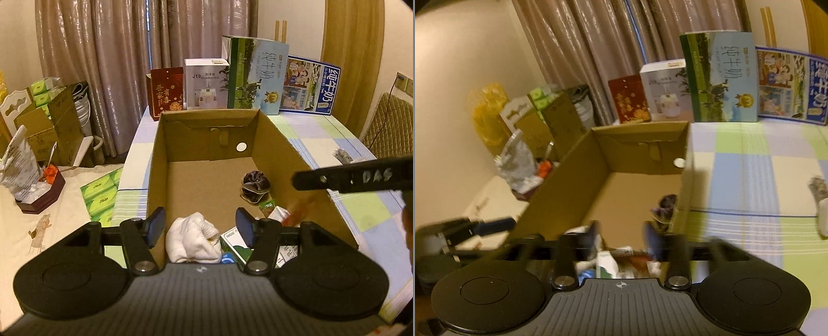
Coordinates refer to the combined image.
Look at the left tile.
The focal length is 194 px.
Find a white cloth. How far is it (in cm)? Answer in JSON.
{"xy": [192, 239], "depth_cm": 22.6}
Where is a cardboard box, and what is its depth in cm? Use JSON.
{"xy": [281, 144], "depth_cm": 31.5}
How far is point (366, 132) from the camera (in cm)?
84.0
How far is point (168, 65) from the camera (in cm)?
132.6
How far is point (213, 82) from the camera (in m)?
0.568
